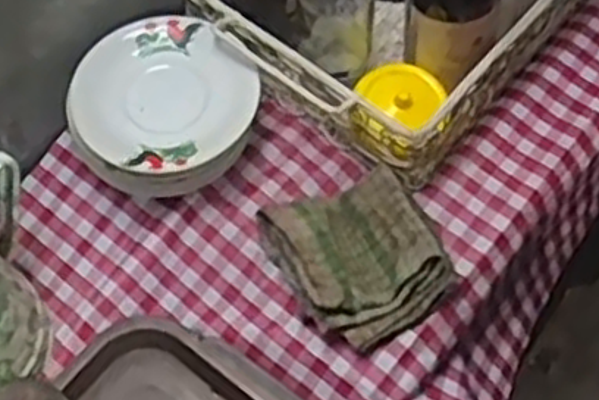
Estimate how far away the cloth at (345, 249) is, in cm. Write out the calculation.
Edge pixels: (280, 202), (364, 352)
Physical size ~ 13.0 cm
Size in pixels = sqrt((364 - 280)**2 + (352 - 202)**2) = 172 px
Focal length ~ 970 px
Depth = focal length * physical size / size in pixels = 970 * 13.0 / 172 = 73.3 cm
